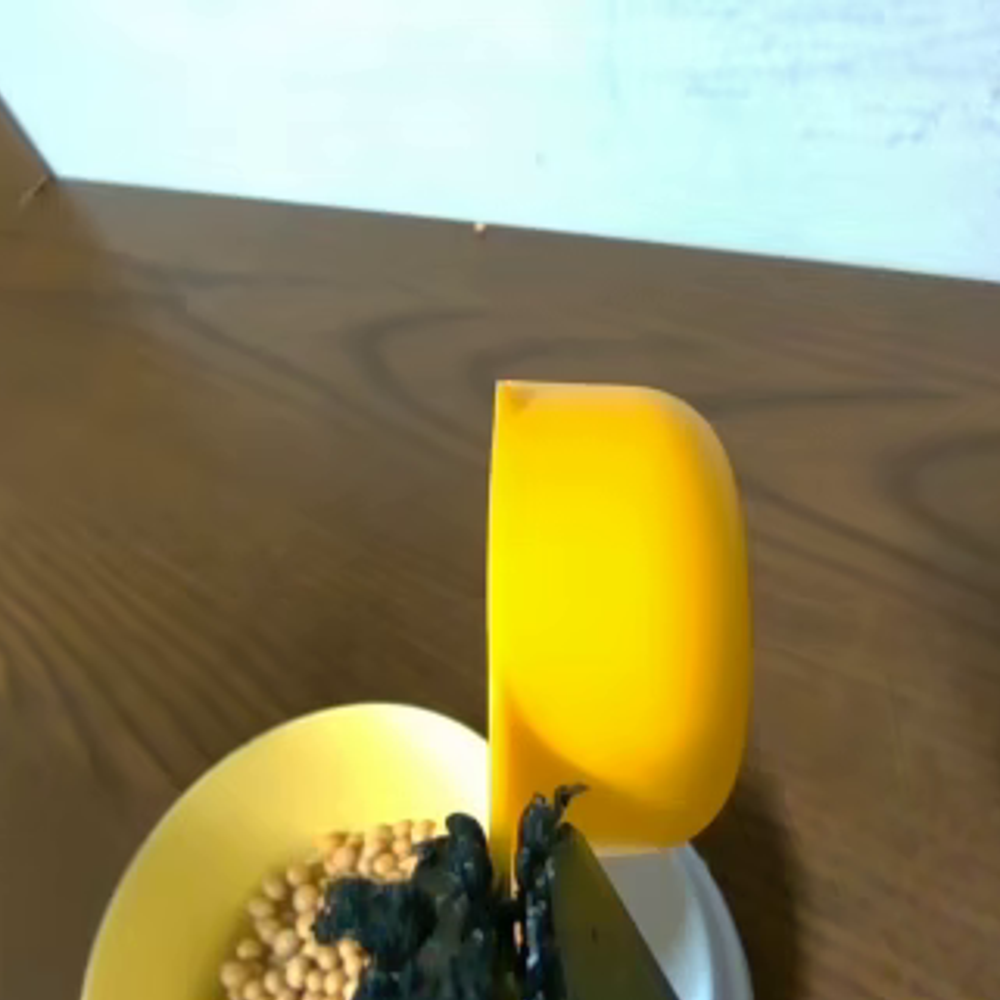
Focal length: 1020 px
Measured along its longest side, the yellow scoop located at (615, 546) is about 0.055 m.
To fit around the yellow scoop located at (615, 546), the fingers should spread 0.029 m.
In camera coordinates, the yellow scoop located at (615, 546) has a depth of 0.110 m.
